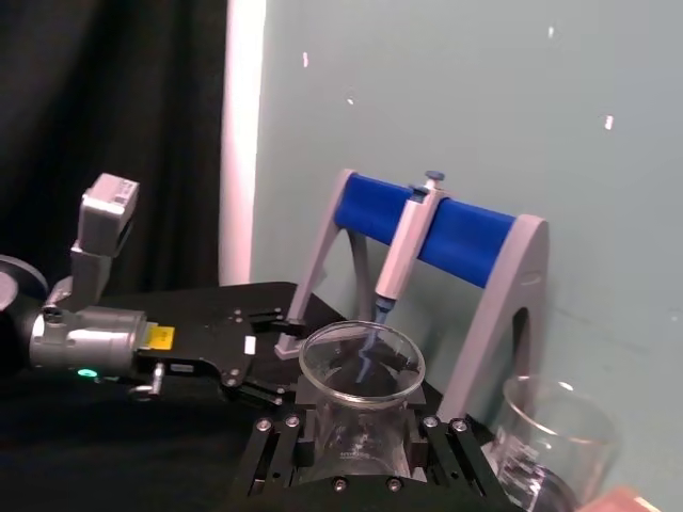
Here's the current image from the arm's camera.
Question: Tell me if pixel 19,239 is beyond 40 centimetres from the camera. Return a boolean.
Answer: True

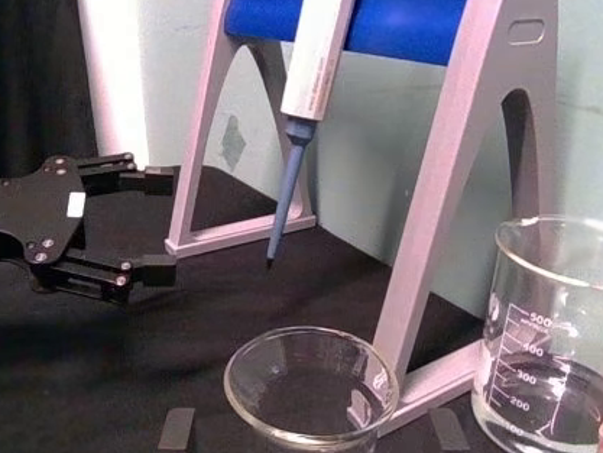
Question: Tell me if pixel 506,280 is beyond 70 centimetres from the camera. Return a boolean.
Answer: False

